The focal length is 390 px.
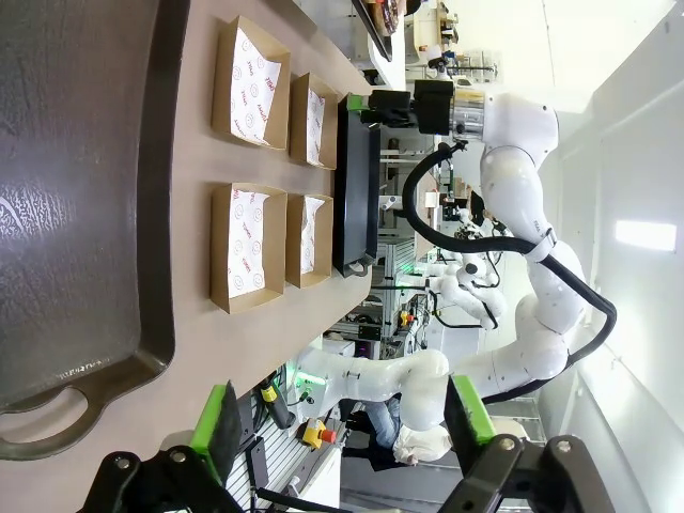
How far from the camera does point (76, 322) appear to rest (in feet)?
0.810

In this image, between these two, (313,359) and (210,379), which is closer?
(210,379)

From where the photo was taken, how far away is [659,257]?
2.059 metres

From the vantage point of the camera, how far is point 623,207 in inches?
103.93

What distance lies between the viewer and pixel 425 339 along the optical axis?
2.885 meters

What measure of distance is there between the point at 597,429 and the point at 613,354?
705mm

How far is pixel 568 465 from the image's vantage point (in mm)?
69

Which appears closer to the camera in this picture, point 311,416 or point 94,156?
point 94,156

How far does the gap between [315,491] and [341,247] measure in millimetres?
820

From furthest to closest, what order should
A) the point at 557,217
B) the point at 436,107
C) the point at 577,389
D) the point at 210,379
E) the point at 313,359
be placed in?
1. the point at 557,217
2. the point at 577,389
3. the point at 313,359
4. the point at 436,107
5. the point at 210,379

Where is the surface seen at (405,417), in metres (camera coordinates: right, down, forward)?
(0.163, 0.394, 0.920)

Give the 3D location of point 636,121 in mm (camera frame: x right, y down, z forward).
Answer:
(2334, -1112, 2275)

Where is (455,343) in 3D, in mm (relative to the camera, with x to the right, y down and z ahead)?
(860, 611, 2776)

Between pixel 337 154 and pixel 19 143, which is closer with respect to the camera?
pixel 19 143

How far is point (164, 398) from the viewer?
1.128 ft

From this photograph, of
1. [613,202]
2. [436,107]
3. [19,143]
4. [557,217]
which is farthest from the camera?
[557,217]

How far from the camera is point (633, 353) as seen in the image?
2.336 m

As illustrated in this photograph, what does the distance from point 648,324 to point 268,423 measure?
8.947 ft

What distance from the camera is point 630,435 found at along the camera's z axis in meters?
2.097

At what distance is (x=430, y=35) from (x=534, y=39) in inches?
58.87

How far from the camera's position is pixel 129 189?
29.2 centimetres

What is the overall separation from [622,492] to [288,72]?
3270 mm

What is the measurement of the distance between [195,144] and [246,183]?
86 millimetres
